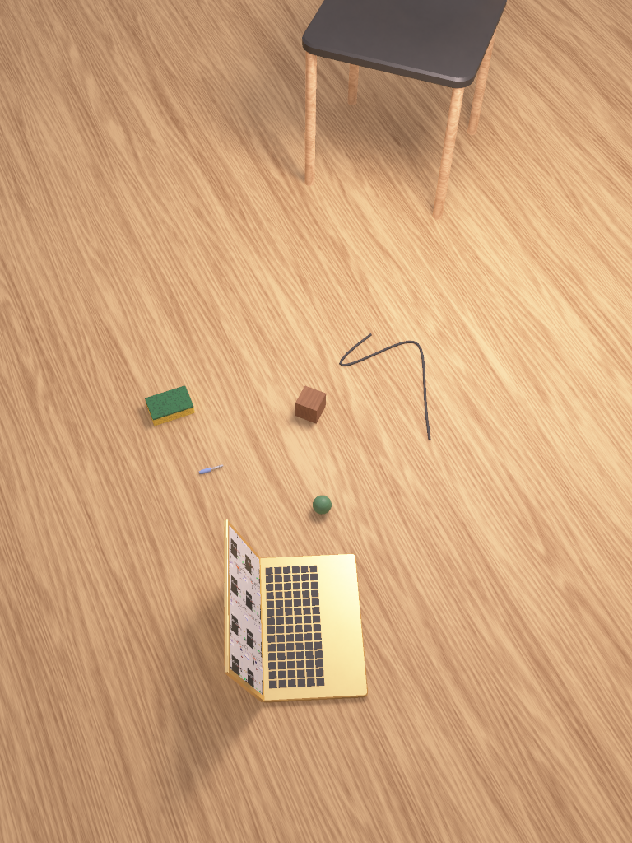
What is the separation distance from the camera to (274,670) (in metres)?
1.919

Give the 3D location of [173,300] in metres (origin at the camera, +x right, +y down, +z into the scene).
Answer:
(-0.371, -0.316, 2.473)

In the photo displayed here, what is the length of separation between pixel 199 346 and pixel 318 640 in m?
0.827

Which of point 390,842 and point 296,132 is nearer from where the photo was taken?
point 390,842

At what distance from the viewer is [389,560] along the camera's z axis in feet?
6.796

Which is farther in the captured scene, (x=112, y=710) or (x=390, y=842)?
(x=112, y=710)

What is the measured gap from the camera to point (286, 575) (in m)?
2.034

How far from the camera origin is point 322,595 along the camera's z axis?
2.010m

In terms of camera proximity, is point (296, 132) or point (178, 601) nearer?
point (178, 601)

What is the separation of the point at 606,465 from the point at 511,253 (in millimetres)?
683

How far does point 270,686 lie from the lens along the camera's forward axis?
1.900 metres

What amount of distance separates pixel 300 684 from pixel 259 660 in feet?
0.312

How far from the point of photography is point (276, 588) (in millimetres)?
2017

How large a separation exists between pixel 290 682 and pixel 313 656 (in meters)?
0.071

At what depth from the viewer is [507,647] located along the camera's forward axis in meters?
1.966

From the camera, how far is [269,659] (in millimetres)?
1930

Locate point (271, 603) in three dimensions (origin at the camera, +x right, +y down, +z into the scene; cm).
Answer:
(-9.3, 38.3, 199.7)
